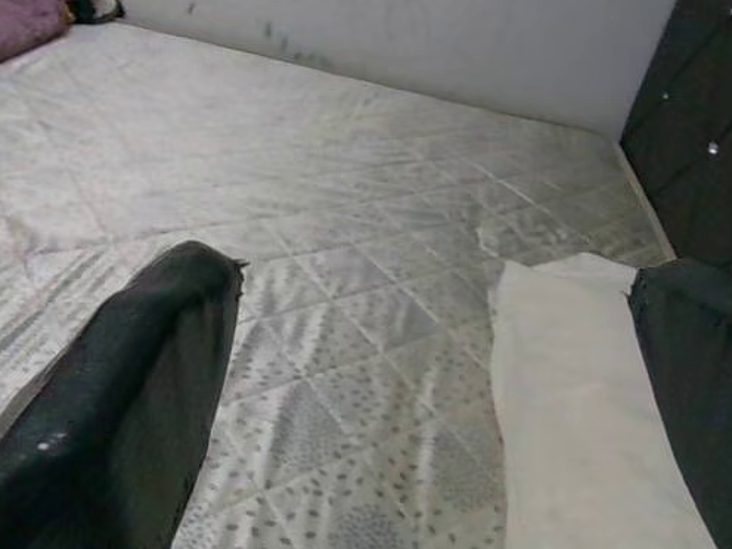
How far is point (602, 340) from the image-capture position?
0.52m

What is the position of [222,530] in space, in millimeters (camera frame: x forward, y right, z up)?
(464, -108, -193)

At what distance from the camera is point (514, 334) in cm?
61.2

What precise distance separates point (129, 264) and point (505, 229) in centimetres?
53.3

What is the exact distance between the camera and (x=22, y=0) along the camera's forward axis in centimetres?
123.9

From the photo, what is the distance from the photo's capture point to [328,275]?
737 millimetres

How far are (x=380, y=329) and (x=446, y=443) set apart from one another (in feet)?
0.52

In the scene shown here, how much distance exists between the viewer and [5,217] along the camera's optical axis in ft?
2.39

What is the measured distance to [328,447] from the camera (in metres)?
0.54

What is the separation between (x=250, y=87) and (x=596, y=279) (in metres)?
0.82

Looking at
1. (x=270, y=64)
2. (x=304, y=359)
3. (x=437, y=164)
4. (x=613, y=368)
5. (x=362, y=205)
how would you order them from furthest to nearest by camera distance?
(x=270, y=64), (x=437, y=164), (x=362, y=205), (x=304, y=359), (x=613, y=368)

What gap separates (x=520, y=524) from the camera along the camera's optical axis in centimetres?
44.3

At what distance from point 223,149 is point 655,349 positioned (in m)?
0.92

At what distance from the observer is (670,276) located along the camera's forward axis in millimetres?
92

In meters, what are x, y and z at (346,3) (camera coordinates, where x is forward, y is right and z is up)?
(1.264, -0.042, 0.584)

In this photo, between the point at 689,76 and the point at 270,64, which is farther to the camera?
the point at 270,64

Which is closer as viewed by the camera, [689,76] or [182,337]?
[182,337]
